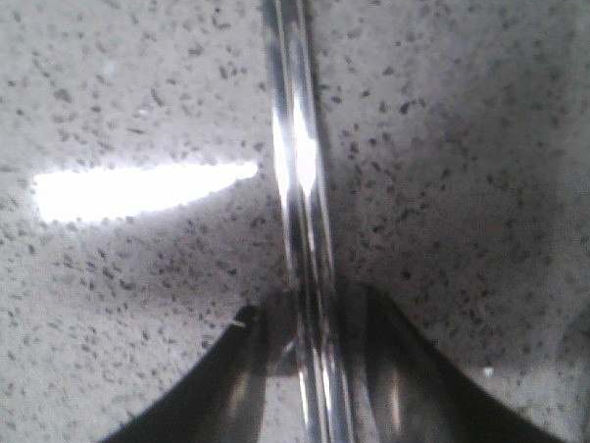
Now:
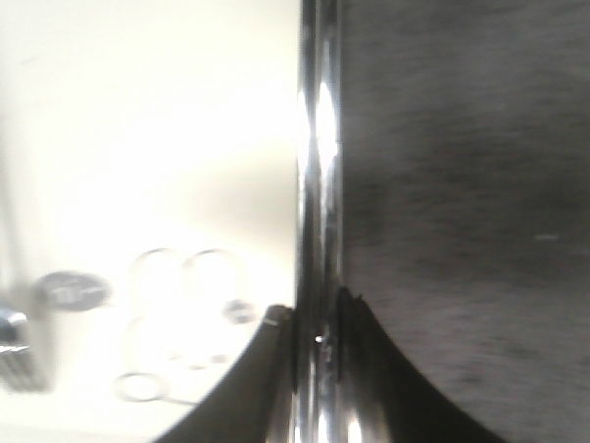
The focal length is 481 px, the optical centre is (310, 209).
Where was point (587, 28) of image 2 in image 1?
out of view
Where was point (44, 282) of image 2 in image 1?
out of view
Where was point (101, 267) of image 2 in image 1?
out of view
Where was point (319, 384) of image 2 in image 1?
moved
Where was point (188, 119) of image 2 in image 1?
out of view
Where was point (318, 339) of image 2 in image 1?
moved
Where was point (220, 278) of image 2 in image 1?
out of view
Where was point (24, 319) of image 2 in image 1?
out of view
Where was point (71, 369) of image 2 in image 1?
out of view
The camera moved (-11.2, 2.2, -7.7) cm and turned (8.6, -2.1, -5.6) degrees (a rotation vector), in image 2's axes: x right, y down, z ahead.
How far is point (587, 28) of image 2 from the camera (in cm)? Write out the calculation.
Same point in image 1: out of view, so can't triangulate
Estimated depth: about 18.3 cm
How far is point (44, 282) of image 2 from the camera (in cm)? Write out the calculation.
Same point in image 1: out of view, so can't triangulate
Estimated depth: about 21.0 cm
